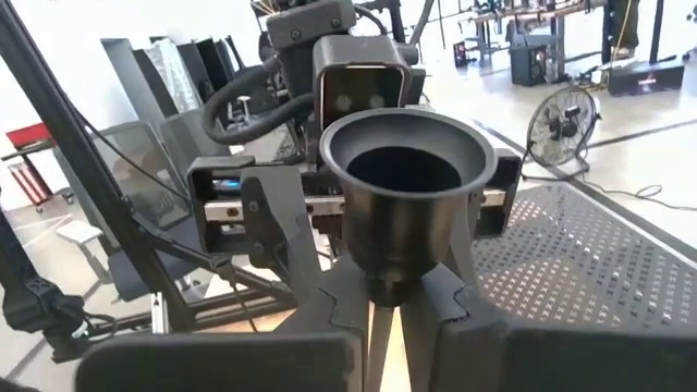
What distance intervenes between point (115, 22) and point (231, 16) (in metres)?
1.422

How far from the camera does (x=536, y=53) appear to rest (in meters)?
4.469

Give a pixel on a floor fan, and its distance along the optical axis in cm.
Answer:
(566, 124), 239.9 cm

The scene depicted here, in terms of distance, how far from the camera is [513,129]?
3402 millimetres

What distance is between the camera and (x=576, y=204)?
20.10 inches

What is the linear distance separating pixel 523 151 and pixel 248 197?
3.166m

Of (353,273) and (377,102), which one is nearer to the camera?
(353,273)

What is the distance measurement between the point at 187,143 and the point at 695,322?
2.883 meters

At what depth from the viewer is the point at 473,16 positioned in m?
5.161

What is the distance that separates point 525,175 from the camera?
2615 millimetres

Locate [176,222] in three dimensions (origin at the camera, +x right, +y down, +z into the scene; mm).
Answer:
(-988, 147, 2067)

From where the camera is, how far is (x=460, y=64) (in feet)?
18.973

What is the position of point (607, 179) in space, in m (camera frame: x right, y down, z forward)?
(1.727, -0.122, 2.308)

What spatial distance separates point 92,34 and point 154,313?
492.8 centimetres

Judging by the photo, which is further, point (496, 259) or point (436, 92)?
point (436, 92)

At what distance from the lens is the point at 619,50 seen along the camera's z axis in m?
3.825

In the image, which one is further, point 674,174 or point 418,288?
point 674,174

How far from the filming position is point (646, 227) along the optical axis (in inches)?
72.00
